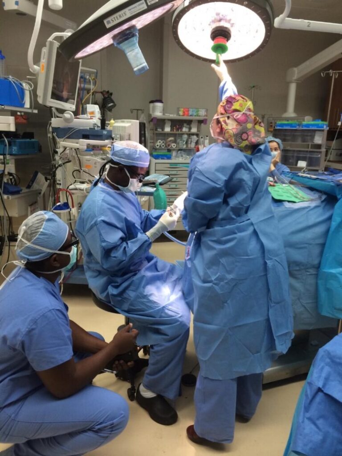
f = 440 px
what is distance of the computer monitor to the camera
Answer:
266 centimeters
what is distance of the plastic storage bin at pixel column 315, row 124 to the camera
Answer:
427 centimeters
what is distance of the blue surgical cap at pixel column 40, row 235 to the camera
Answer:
162 centimeters
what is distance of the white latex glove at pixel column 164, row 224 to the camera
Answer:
222 centimeters
